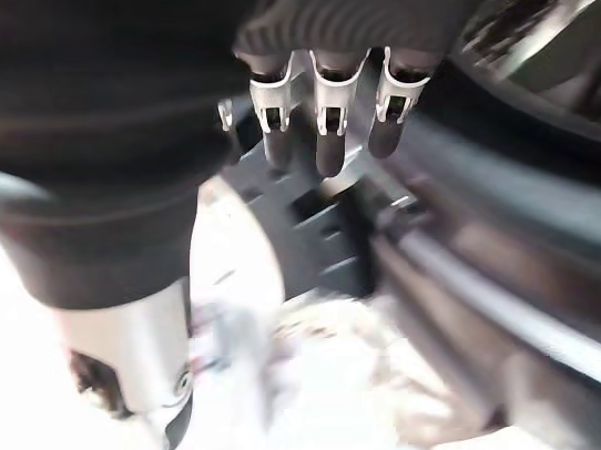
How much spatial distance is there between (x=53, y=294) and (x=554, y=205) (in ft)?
0.746

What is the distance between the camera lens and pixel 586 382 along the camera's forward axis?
18.2 centimetres

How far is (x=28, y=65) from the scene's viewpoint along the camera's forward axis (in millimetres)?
46

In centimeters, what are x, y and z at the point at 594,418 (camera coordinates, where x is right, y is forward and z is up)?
(15.4, 18.3, -10.2)

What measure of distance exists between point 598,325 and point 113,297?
22.4 cm

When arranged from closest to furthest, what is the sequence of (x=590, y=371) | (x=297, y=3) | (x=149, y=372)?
(x=297, y=3) < (x=149, y=372) < (x=590, y=371)

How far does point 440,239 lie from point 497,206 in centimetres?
4.0

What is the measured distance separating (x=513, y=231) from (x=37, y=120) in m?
0.222

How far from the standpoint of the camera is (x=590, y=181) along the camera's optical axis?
0.653 ft

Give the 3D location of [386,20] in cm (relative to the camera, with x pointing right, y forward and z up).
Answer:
(1.6, 7.0, 3.9)

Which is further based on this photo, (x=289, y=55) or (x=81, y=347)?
(x=289, y=55)

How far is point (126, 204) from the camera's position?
6.3 cm

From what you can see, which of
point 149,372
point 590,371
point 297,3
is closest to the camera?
point 297,3

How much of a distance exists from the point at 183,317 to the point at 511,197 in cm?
19.3

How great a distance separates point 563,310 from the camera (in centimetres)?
19.4

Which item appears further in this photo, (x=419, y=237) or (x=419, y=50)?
(x=419, y=237)

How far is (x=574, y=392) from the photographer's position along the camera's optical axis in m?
0.187

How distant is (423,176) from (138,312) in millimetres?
206

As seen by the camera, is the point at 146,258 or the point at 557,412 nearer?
the point at 146,258

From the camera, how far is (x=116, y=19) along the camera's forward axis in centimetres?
4.6

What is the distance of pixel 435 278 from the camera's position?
0.237m

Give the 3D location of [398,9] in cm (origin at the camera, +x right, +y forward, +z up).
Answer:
(1.8, 6.9, 4.0)

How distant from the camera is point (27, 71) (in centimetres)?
4.6
